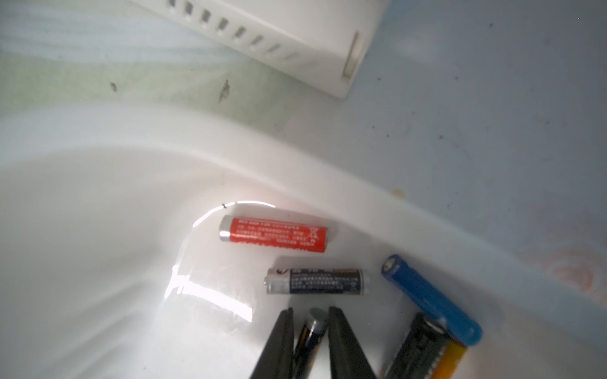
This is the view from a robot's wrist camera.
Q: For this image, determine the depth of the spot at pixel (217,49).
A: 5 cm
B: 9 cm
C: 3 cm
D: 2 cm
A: B
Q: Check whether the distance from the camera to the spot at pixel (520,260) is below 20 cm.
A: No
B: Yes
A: B
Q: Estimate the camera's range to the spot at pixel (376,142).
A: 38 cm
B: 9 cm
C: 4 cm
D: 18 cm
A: B
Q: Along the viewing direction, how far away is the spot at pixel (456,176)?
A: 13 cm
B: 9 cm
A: B
